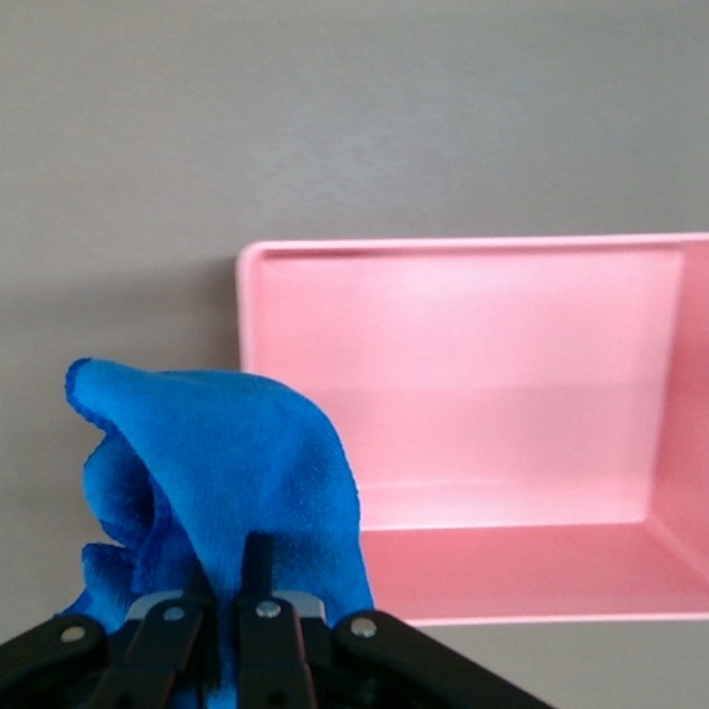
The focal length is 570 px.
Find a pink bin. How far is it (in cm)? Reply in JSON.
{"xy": [529, 398], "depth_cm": 42.8}
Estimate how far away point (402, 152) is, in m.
0.388
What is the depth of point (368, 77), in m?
0.377
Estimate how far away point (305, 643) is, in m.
0.113
